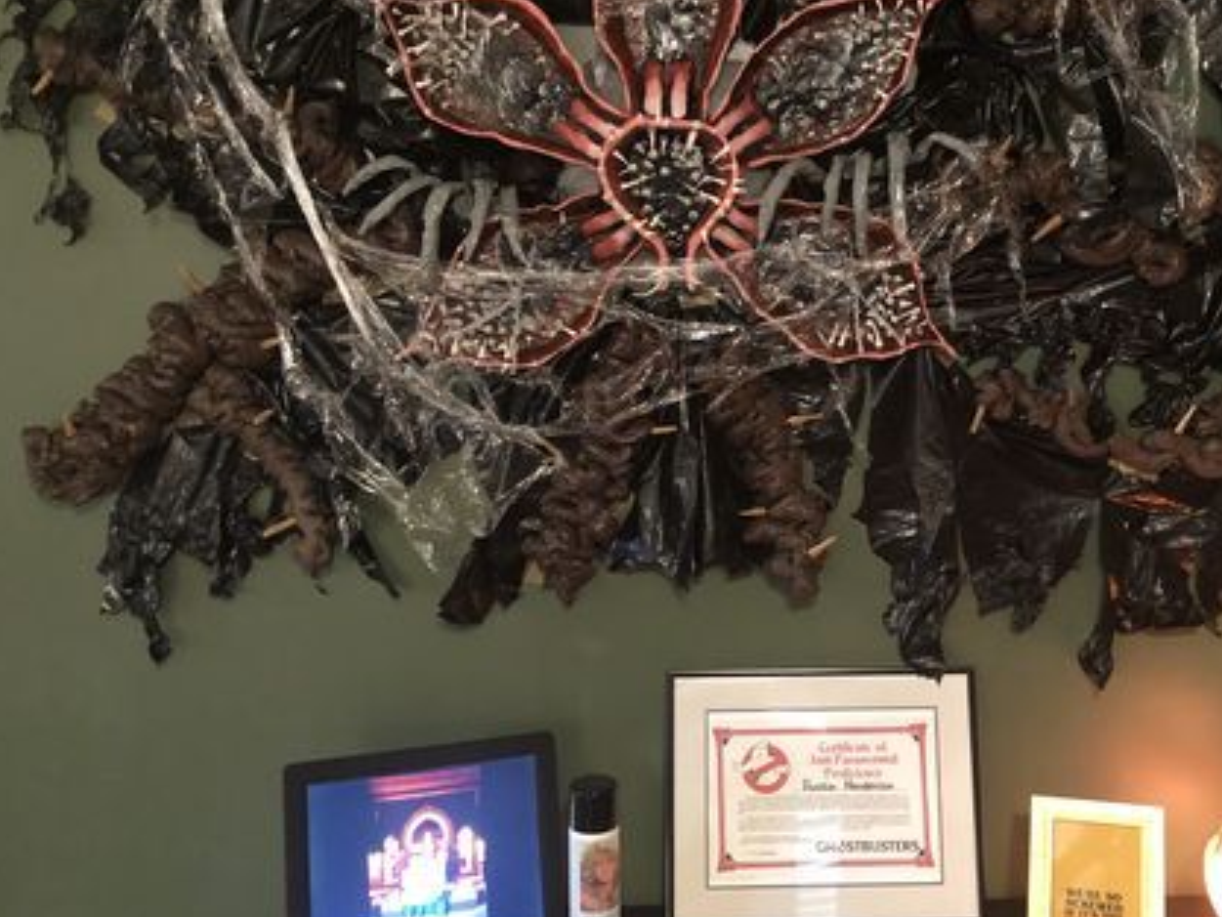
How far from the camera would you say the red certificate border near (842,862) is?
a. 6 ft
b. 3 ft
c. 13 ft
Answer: a
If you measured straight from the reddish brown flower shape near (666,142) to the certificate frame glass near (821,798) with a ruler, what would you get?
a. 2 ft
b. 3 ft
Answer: b
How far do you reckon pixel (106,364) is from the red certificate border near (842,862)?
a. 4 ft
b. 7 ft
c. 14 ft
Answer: a
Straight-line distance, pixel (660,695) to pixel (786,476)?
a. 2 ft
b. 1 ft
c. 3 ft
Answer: b
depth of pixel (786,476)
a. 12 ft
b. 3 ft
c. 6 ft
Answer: c
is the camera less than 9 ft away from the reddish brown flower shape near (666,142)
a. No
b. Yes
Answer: b
